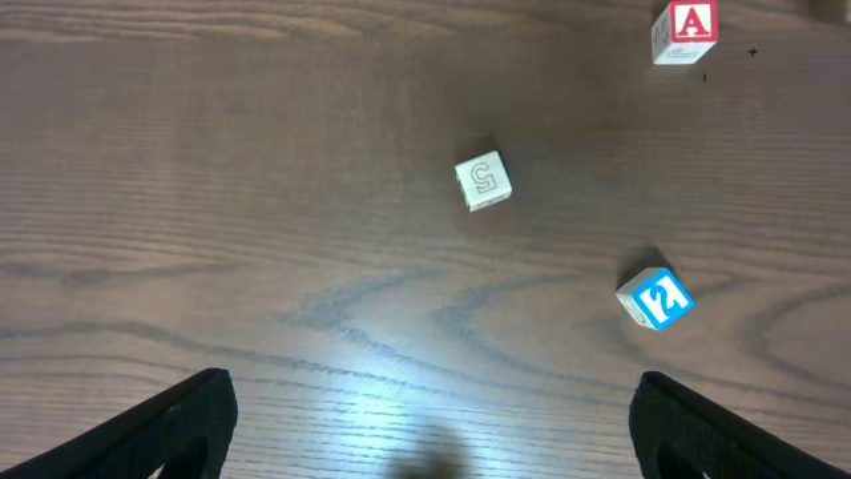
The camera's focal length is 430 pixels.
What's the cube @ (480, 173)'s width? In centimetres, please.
3.1 cm
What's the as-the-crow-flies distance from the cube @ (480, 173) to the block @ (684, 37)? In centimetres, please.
16.1 cm
